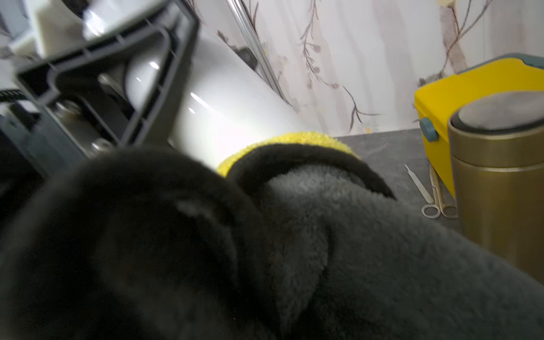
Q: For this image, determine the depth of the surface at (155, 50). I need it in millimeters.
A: 84 mm
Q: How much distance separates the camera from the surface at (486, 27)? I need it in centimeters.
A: 38.9 cm
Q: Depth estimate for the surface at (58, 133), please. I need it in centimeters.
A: 7.8 cm
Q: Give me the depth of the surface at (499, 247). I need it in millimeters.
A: 183 mm
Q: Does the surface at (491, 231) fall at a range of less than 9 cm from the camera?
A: No
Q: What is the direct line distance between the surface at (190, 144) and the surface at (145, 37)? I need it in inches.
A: 1.8 in
